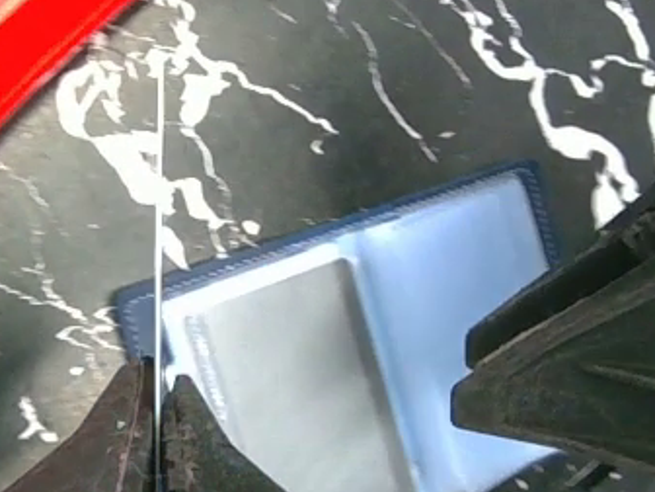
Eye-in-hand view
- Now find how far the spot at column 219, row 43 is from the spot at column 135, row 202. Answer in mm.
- 58 mm.
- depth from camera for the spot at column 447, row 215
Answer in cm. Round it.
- 30 cm.
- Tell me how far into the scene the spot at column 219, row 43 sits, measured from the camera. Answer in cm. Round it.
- 27 cm.
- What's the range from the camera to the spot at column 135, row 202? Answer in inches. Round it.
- 10 in.
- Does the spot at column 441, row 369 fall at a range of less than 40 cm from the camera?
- Yes.
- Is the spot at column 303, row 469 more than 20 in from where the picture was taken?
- No.
